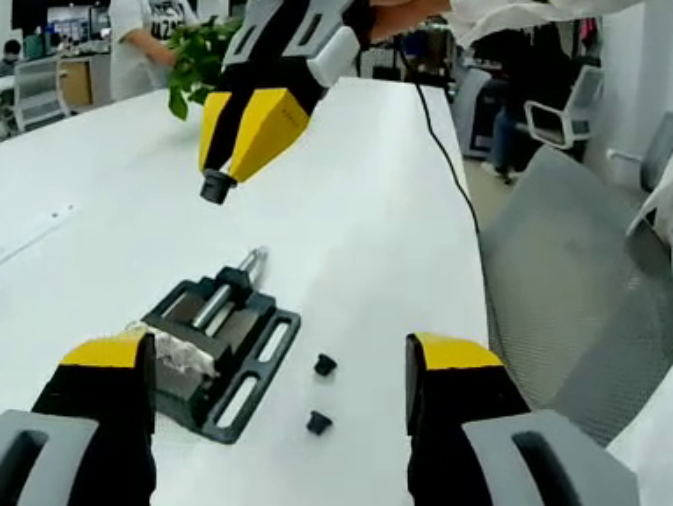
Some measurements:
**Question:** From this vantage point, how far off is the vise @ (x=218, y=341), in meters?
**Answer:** About 0.273m from the camera.

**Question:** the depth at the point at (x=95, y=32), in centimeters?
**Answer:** The camera is 436.3cm from the point at (x=95, y=32).

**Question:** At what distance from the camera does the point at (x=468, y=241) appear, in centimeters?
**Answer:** Around 52.1cm.

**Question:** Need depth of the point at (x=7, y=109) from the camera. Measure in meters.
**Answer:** That's 2.153m.

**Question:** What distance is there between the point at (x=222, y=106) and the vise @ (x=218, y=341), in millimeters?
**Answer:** Best guess: 178mm.

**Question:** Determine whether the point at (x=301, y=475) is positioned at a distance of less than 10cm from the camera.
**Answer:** no

